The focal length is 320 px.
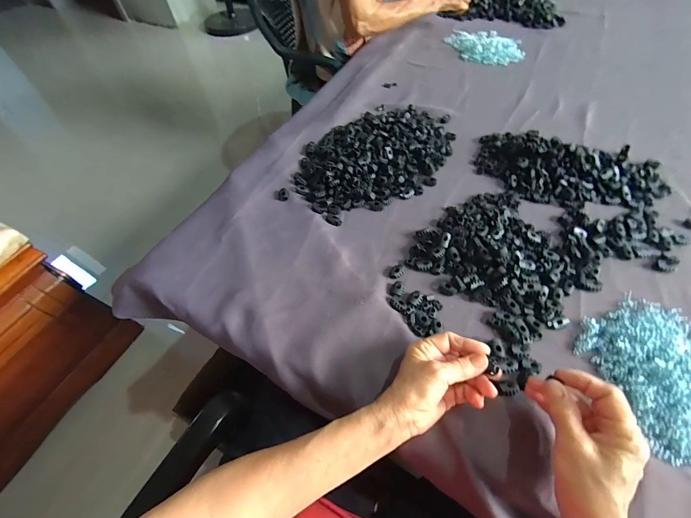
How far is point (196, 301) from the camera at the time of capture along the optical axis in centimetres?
43.1

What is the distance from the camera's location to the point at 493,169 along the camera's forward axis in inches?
21.52

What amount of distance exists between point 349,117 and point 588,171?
45.1 centimetres

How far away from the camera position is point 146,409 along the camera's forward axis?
0.976 meters

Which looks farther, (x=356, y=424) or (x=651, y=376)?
(x=651, y=376)

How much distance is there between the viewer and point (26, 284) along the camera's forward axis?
26.85 inches

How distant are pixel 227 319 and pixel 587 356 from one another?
0.437m

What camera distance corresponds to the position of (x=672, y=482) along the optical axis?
291 millimetres

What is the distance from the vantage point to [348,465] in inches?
11.19

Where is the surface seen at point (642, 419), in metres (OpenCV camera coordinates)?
(0.301, 0.163, 0.319)

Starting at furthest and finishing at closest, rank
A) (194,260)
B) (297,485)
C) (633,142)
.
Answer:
(633,142), (194,260), (297,485)

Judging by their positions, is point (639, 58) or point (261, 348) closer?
point (261, 348)

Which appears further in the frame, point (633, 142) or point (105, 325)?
point (105, 325)

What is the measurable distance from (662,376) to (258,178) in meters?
0.604

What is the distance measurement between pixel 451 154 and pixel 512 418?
1.466ft

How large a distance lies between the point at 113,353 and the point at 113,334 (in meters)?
0.068

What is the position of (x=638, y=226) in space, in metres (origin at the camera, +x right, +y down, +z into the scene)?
(0.431, -0.048, 0.464)

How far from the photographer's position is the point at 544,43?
85.0 cm

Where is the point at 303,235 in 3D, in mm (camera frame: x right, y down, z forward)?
(-63, -35, 479)

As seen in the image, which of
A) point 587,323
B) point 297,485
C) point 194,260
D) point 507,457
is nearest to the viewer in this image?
point 297,485

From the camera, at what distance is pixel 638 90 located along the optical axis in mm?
704

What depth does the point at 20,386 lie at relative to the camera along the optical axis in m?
0.742

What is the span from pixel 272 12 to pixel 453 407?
1.196m
